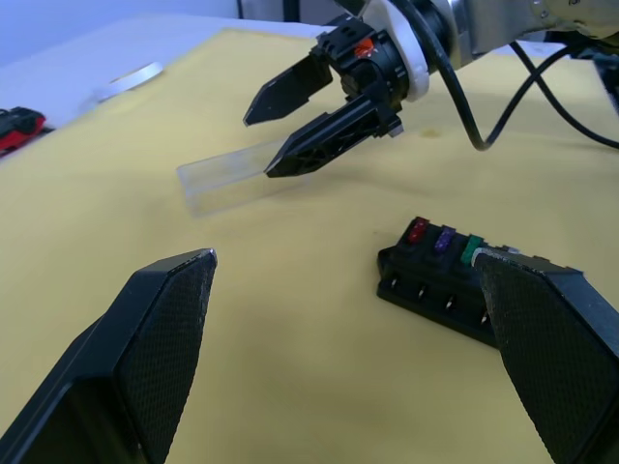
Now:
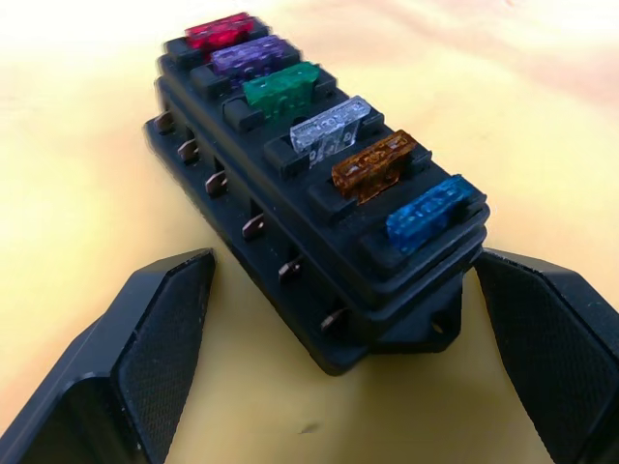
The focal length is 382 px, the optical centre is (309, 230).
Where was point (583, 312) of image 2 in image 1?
on the gripper
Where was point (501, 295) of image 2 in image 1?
on the gripper
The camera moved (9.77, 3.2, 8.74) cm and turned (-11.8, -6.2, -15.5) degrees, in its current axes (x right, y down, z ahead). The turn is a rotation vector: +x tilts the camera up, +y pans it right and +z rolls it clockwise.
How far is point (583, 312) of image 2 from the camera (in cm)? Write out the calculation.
Match in image 1: it moves with the camera, so can't triangulate
Estimated depth ≈ 6.3 cm
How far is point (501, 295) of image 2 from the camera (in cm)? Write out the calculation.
Match in image 1: it moves with the camera, so can't triangulate
Estimated depth ≈ 8.6 cm
